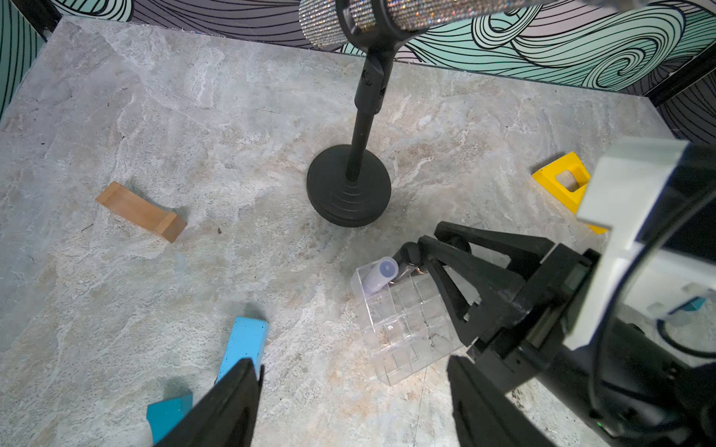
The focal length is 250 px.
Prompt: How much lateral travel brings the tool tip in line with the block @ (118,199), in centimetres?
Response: left 24.1

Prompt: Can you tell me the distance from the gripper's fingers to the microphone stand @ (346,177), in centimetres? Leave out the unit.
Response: 24.4

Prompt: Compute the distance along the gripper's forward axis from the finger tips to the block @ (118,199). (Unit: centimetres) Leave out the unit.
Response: 18.0

